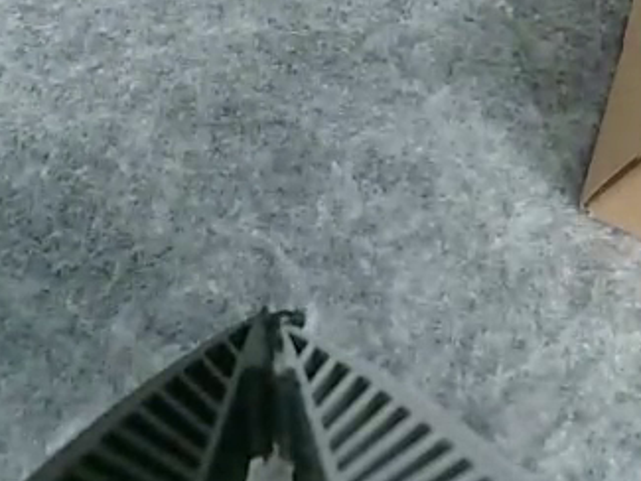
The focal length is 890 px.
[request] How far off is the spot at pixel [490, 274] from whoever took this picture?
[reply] 19.5cm.
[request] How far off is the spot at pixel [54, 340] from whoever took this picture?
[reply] 17.7cm.
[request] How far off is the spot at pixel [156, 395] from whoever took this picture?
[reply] 11.3cm.
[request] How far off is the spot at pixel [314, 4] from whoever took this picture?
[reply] 21.1cm.
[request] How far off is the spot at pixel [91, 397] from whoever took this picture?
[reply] 17.5cm.
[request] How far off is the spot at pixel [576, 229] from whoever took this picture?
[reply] 20.2cm.
